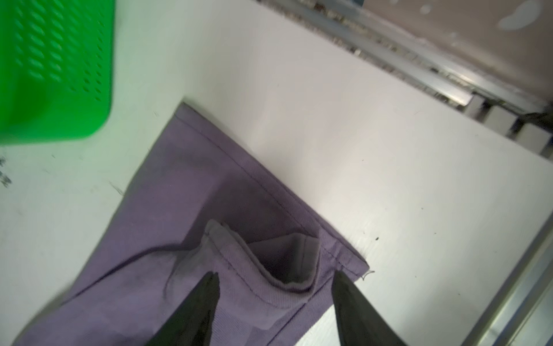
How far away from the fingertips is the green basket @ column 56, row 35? Looks like 22.2 cm.
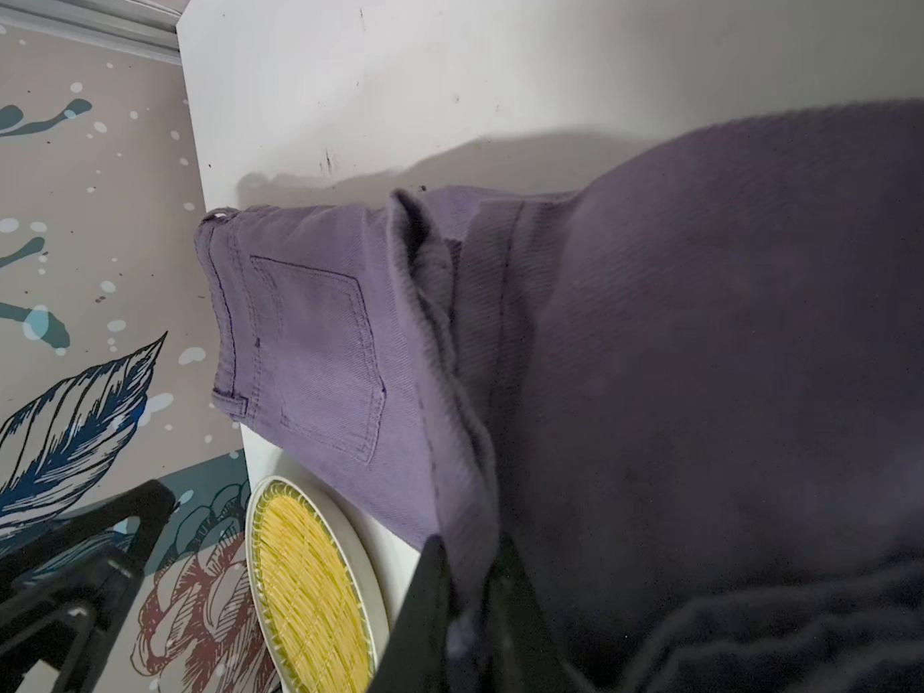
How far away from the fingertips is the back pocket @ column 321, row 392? Looks like 23.0 cm.
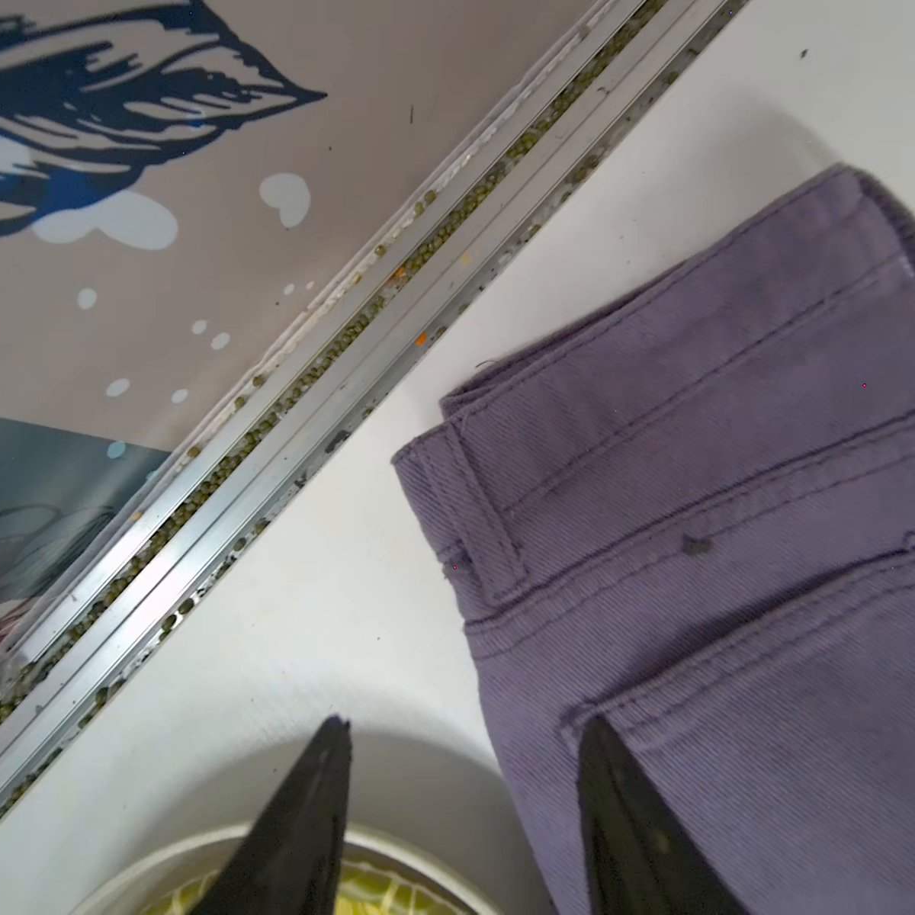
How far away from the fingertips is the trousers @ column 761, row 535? Looks like 11.0 cm.
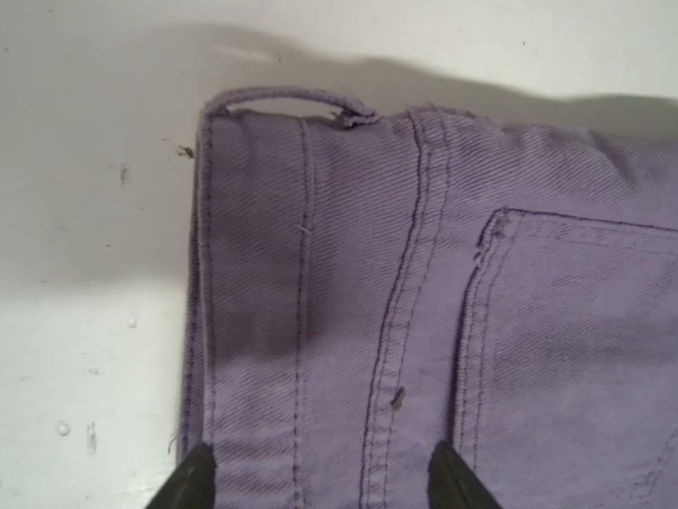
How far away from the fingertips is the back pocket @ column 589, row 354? Looks like 11.5 cm.
